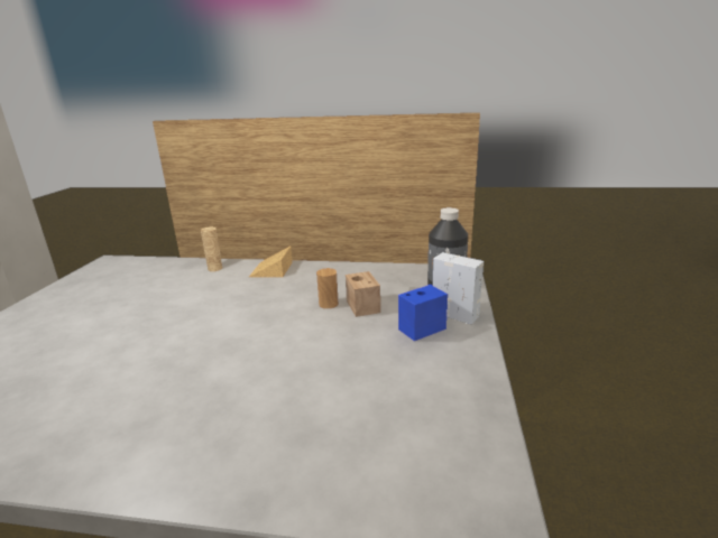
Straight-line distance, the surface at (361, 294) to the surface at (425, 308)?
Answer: 11.6 cm
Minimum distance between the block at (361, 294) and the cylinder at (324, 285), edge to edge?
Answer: 1.5 cm
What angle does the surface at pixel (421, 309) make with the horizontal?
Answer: 89 deg
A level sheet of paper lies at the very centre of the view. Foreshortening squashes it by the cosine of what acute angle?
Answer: 67 deg
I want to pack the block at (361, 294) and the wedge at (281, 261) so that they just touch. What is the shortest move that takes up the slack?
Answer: 16.9 cm
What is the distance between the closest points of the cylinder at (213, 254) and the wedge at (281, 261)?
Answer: 7.0 cm
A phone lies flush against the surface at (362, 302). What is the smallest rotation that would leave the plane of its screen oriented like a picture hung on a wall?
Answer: 0 deg
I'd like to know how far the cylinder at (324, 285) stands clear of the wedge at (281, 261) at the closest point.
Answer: 13.8 cm
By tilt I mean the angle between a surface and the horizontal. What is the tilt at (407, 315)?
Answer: 90 deg
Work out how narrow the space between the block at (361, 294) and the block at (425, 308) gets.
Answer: 6.0 cm
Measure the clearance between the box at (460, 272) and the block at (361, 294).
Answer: 8.3 cm
